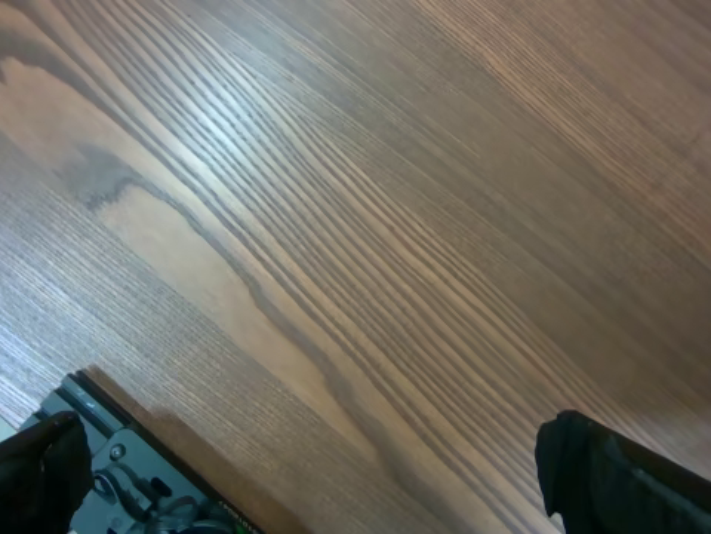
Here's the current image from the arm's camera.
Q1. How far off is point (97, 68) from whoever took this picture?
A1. ~336 mm

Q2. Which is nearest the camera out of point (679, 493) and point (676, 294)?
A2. point (679, 493)

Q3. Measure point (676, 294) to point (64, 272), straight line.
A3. ~442 mm

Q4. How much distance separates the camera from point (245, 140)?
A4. ~343 mm

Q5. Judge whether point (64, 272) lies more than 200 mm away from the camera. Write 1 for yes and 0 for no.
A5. 1

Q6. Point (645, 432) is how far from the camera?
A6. ~357 mm

